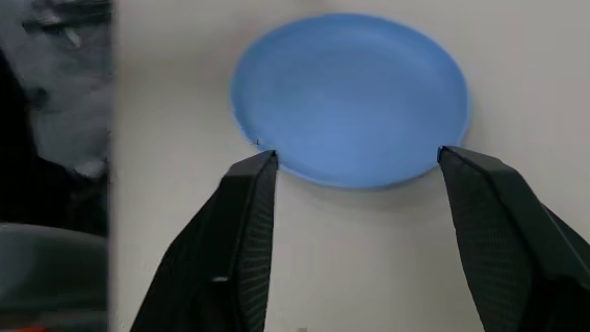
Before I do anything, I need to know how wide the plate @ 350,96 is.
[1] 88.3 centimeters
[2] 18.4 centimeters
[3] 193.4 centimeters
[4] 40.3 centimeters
[2] 18.4 centimeters
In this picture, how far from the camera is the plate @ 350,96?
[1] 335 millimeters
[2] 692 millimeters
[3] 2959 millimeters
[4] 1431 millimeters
[1] 335 millimeters
